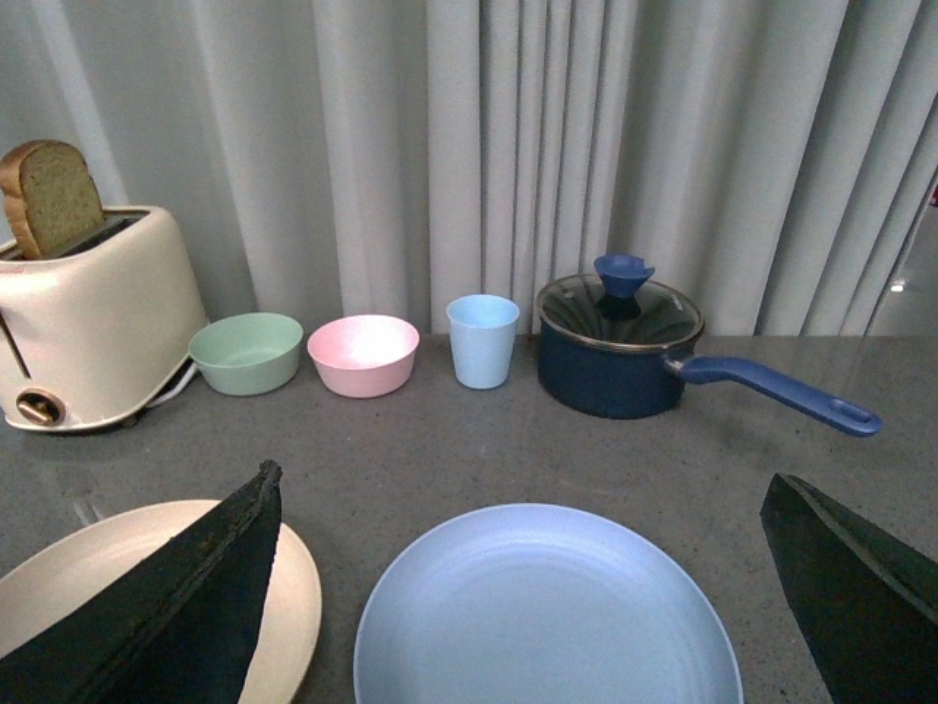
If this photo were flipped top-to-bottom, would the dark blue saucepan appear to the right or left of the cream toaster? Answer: right
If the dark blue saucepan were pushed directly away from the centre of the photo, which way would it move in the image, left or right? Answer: right
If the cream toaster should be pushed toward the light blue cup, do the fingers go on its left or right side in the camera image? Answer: left
